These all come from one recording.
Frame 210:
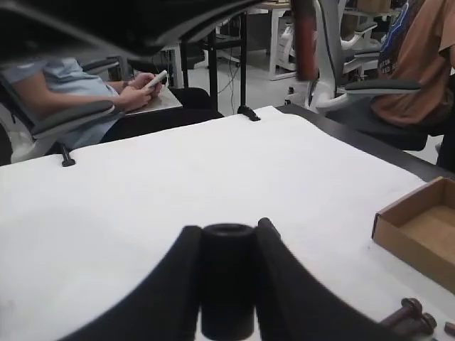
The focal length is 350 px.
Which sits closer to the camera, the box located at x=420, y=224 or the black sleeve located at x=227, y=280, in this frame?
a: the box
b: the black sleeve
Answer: b: the black sleeve
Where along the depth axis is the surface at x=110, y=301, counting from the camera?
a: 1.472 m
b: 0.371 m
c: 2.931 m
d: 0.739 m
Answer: b: 0.371 m
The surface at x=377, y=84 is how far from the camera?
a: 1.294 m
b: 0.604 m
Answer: a: 1.294 m
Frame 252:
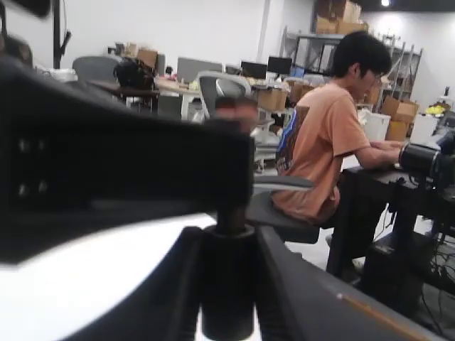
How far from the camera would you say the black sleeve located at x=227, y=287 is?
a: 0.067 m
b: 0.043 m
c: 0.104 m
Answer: c: 0.104 m
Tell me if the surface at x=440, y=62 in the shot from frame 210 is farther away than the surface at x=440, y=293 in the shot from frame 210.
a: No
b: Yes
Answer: b: Yes
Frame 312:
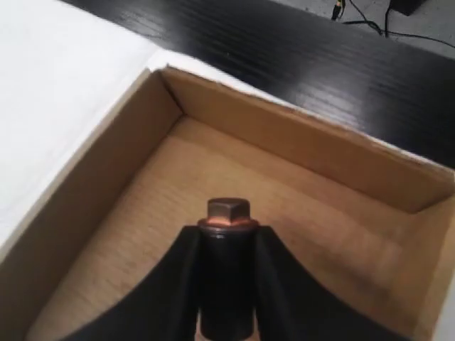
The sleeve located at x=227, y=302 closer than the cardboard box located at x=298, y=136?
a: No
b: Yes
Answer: b: Yes
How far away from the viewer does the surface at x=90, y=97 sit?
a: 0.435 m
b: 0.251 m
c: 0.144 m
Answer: b: 0.251 m
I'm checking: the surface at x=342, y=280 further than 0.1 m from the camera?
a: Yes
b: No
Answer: a: Yes
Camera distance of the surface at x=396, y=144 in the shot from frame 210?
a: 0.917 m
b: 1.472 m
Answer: b: 1.472 m
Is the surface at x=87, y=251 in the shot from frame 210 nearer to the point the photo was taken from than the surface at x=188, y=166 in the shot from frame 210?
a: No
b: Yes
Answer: b: Yes
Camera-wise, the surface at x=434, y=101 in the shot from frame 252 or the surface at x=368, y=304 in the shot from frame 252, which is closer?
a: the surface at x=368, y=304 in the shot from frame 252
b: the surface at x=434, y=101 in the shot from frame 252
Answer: a: the surface at x=368, y=304 in the shot from frame 252
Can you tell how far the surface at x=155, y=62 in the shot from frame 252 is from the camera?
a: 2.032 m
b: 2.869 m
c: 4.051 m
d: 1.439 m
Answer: c: 4.051 m
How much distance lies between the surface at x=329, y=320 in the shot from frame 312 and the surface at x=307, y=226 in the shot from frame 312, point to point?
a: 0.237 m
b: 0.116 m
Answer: b: 0.116 m
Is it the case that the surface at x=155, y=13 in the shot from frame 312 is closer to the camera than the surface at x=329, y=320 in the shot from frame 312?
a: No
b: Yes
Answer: a: No
